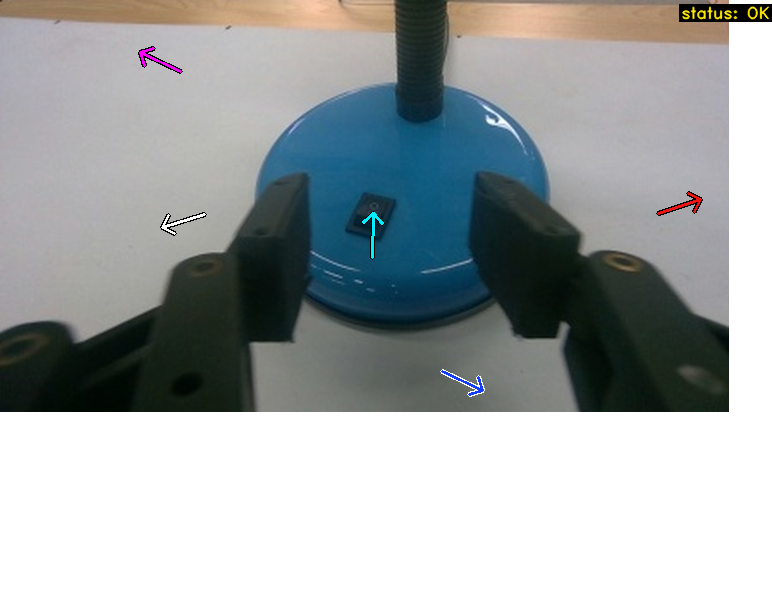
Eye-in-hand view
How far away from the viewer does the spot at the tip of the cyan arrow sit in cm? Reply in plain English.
Looks like 15.6 cm.
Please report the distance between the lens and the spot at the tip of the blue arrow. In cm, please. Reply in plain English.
The camera is 13.6 cm from the spot at the tip of the blue arrow.
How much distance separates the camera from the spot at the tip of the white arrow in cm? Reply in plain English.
About 19.8 cm from the camera.
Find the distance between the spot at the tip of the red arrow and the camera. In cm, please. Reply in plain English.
17.9 cm or so.
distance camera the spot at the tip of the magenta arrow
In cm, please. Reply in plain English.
Maybe 32.7 cm.
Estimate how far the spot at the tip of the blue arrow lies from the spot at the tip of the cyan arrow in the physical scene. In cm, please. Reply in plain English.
Roughly 7.8 cm.
